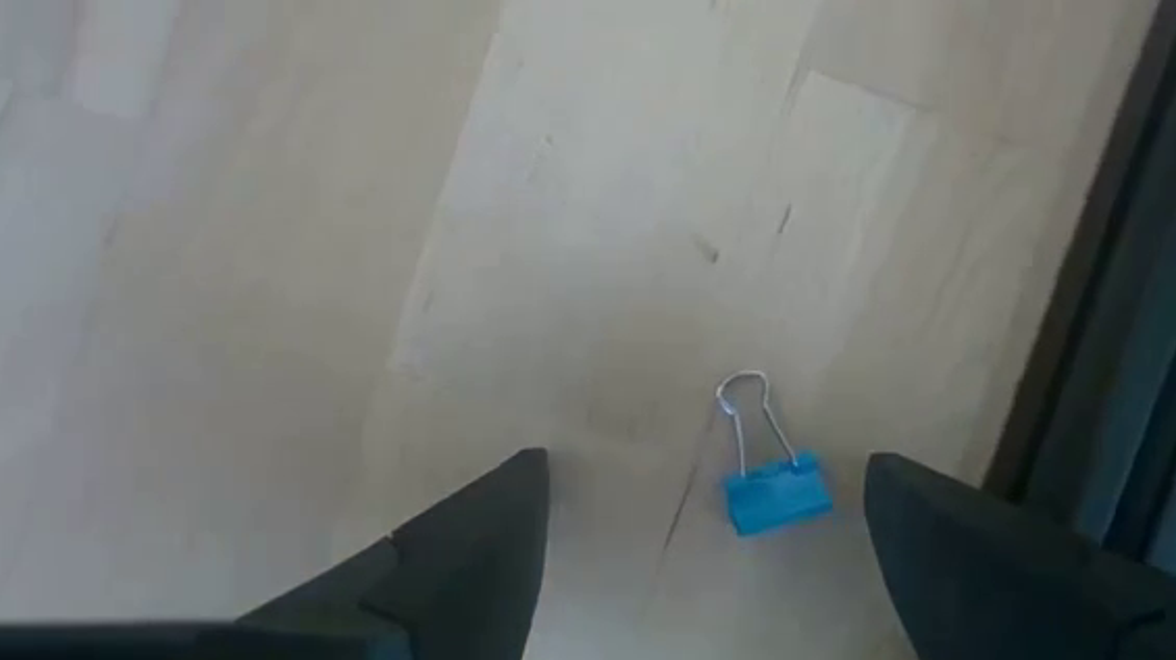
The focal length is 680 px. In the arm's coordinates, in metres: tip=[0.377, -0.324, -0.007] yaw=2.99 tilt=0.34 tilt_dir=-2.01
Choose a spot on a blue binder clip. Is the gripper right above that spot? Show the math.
Blue binder clip: at (769, 490)
Spot straight below the gripper: (694, 485)
Error right in the image: about 0.010 m
Error up in the image: about 0.002 m
Image right, in the arm's axes = (cos(yaw), sin(yaw)) = (cos(2.99), sin(2.99)) = (-0.989, 0.151)
Image up, in the arm's axes = (-sin(yaw), cos(yaw)) = (-0.151, -0.989)
Move = error right * image right + error up * image up = 0.010 * (-0.989, 0.151) + 0.002 * (-0.151, -0.989) = (-0.010, 0.000) m
New position = tip + move = (0.377, -0.324) + (-0.010, 0.000) = (0.367, -0.324) m
Distance to move = sqrt((-0.010)^2 + 0.000^2) = 0.010 m
Lined up (within 0.02 m)? 0.010 < 0.02, so yes
